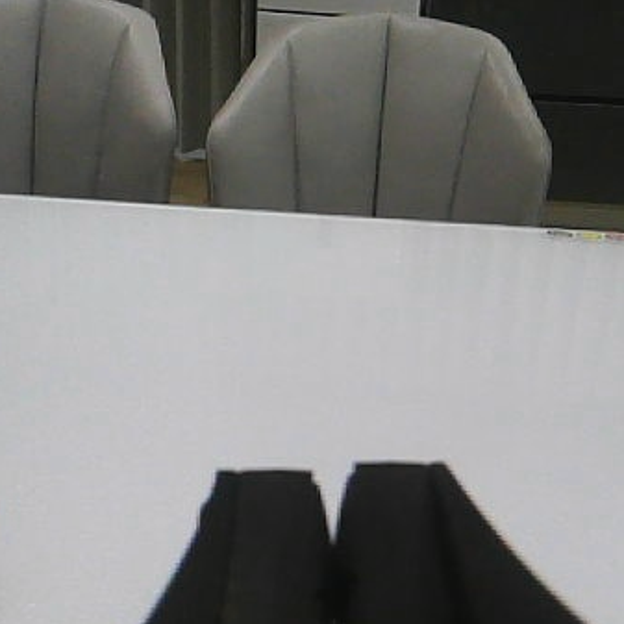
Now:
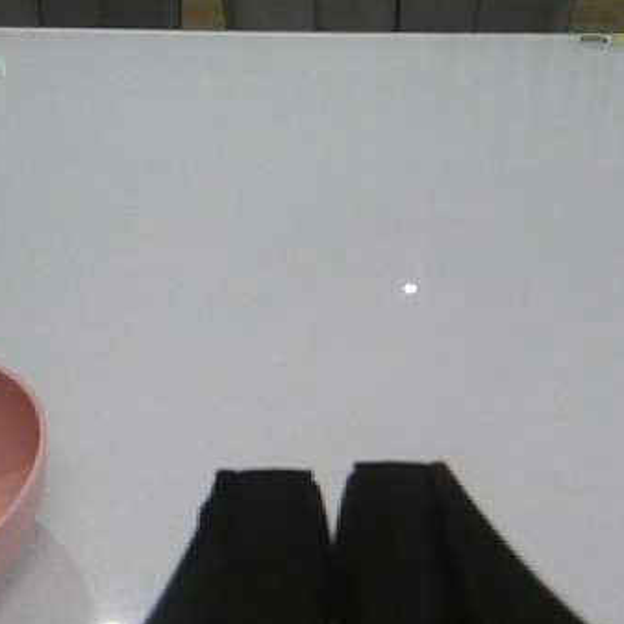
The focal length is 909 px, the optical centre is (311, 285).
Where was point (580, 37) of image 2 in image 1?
[547, 231]
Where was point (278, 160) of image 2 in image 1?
[255, 313]
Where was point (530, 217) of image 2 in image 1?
[505, 374]
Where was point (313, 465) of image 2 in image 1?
hidden
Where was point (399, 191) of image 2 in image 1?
[374, 345]
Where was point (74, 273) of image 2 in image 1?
[38, 399]
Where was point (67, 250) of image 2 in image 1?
[33, 379]
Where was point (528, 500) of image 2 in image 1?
out of view
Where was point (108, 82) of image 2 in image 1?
[92, 241]
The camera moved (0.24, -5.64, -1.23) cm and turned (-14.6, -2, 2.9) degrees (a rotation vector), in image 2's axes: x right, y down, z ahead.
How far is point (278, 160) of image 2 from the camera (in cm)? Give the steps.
Match in image 1: (255, 313)
Lens distortion: small
Without the rotation = (255, 313) rotated by (14.6, 2, -2.9) degrees = (282, 80)
Disparity in y = 80 - 160 = -80 px
Pixels from centre = 80 - 285 = -205 px
Depth = (focal length * move down - pixels from centre * move ahead) / disparity = (909 * (-5.64) - (-205) * (-1.23)) / (-80) = (-5126.76 - 252.15) / (-80) = -5378.91 / (-80) = 67.2 cm
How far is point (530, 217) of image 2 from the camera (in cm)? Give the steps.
Match in image 1: (505, 374)
Lens distortion: small
Without the rotation = (505, 374) rotated by (14.6, 2, -2.9) degrees = (539, 130)
Disparity in y = 130 - 217 = -87 px
Pixels from centre = 130 - 285 = -155 px
Depth = (focal length * move down - pixels from centre * move ahead) / disparity = (909 * (-5.64) - (-155) * (-1.23)) / (-87) = (-5126.76 - 190.65) / (-87) = -5317.41 / (-87) = 61.1 cm
